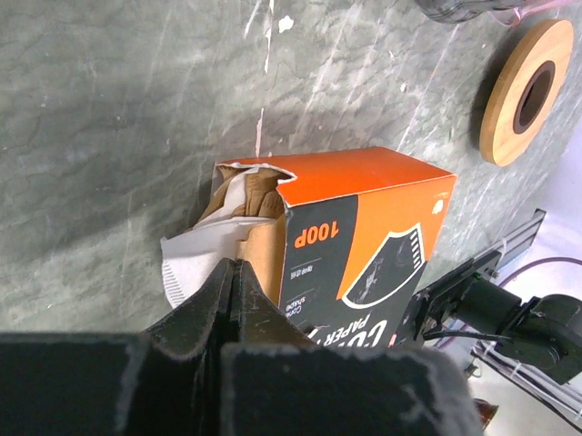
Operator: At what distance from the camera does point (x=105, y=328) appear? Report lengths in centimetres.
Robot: 17.5
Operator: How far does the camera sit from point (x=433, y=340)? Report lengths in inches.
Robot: 22.1
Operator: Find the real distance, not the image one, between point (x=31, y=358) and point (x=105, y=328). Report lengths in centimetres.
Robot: 16.2
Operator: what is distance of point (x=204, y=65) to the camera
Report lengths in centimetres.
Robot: 15.5
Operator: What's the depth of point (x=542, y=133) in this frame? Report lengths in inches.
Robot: 20.1
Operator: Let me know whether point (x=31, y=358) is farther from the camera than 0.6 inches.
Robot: yes
